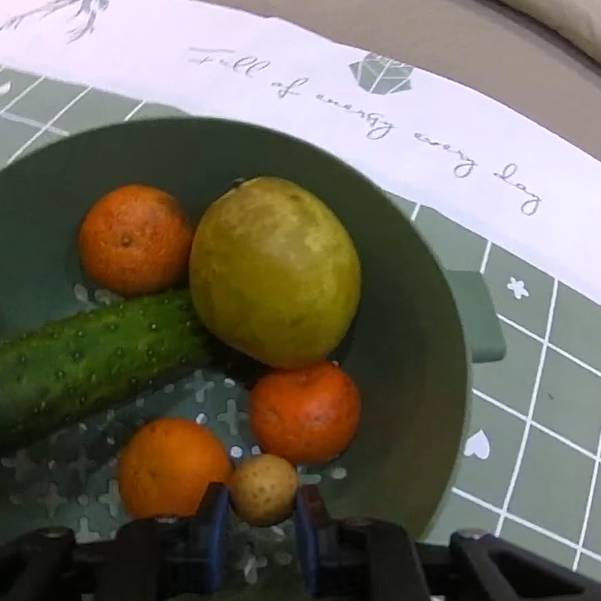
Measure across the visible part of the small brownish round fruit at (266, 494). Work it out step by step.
Real size: about 2.1 cm
Opposite edges: (257, 455), (274, 524)
Apparent size = sqrt((274 - 257)^2 + (524 - 455)^2) = 71 px
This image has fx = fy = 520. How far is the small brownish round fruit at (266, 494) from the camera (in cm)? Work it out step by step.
Depth = focal length * real size / apparent size = 520 * 2.1 / 71 = 15.4 cm
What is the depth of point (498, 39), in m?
0.37
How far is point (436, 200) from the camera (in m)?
0.28
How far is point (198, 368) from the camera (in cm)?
21.3
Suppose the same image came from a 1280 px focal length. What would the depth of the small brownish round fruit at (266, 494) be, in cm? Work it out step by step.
Depth = focal length * real size / apparent size = 1280 * 2.1 / 71 = 37.9 cm
